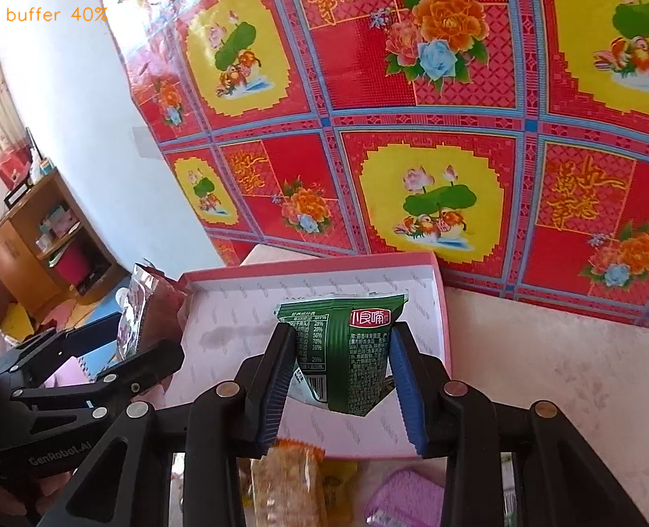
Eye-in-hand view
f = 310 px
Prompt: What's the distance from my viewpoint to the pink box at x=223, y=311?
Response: 0.319 metres.

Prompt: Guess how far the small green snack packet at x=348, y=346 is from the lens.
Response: 0.111 metres.

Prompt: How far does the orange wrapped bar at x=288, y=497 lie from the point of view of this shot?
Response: 0.140 metres.

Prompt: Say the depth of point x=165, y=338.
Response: 0.150 metres.

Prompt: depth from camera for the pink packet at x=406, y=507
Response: 0.136 metres.

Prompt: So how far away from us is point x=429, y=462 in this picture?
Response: 0.165 metres.

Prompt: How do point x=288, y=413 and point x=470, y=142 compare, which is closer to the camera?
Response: Point x=470, y=142.

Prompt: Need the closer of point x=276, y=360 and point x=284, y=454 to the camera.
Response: Point x=276, y=360.

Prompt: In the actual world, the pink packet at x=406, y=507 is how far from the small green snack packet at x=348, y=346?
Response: 0.123 metres.

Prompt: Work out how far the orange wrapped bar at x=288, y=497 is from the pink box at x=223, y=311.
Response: 0.216 metres.

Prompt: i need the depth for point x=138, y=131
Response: 0.381 metres.

